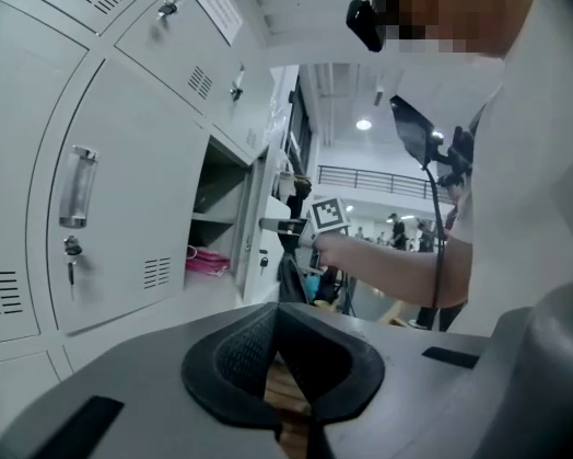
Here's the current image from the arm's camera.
If you stretched a string from the surface at 232,117 straight to the closed door at 127,217, how long would it be?
[A] 16 inches
[B] 8 inches
A
What is the depth value of the surface at 232,117?
[A] 17 inches
[B] 12 inches
[C] 5 inches
[D] 8 inches
A
Under 4 inches from the camera, the closed door at 127,217?
[A] Yes
[B] No
B
